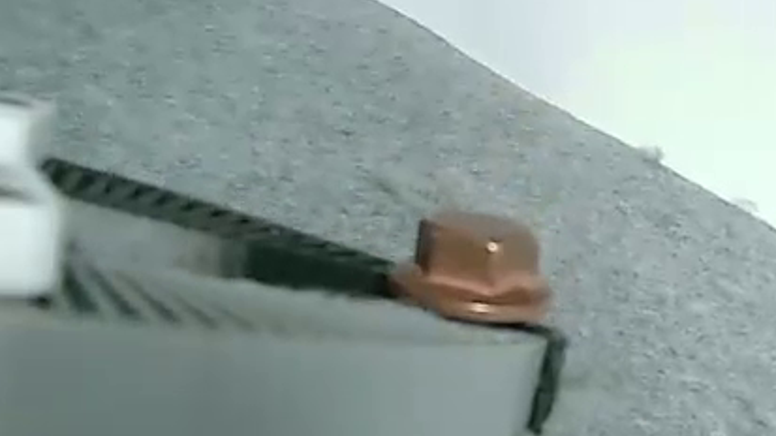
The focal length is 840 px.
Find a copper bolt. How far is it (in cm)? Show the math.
Position in the image: (476, 269)
Endpoints: (413, 261), (539, 273)
Size in the image = √((539 - 413)² + (273 - 261)²) = 127 px
Actual size ≈ 1.6 cm
Depth = focal length × actual size / size in the image = 840 × 1.6 / 127 = 10.6 cm
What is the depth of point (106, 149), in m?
0.362
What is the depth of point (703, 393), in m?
0.331
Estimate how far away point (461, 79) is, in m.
0.519
